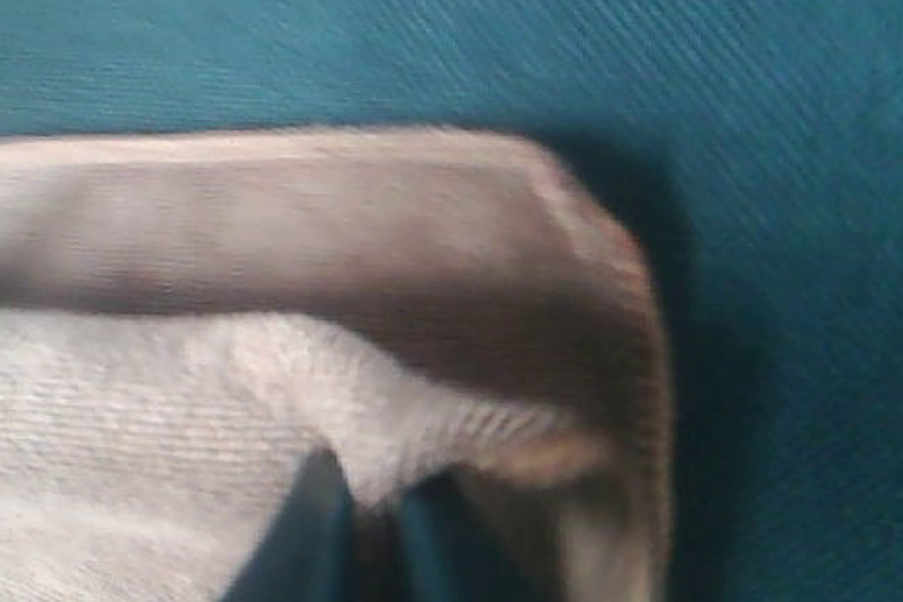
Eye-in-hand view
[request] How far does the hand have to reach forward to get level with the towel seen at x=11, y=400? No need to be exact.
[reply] 3 in
